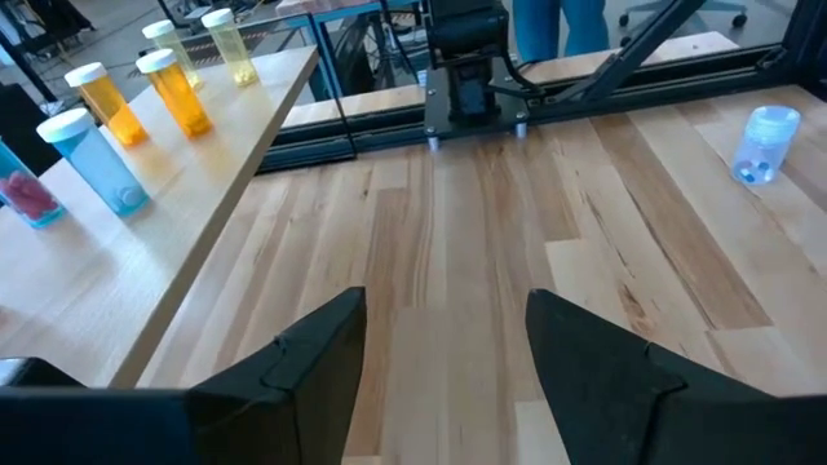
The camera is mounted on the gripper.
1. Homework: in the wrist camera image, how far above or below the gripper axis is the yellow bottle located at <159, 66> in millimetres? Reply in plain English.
I'd say 68 millimetres up.
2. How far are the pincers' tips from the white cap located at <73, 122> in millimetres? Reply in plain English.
The white cap located at <73, 122> is 245 millimetres away.
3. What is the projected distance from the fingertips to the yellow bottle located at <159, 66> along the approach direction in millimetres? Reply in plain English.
The yellow bottle located at <159, 66> is 222 millimetres ahead.
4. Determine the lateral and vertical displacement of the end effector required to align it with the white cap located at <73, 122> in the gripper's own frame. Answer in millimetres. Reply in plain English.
In the end effector's frame, pointing the fingers straight at the white cap located at <73, 122> calls for a shift of 199 millimetres left and 37 millimetres up.
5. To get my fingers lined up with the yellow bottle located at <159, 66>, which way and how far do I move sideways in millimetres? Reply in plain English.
Should be 194 millimetres left.
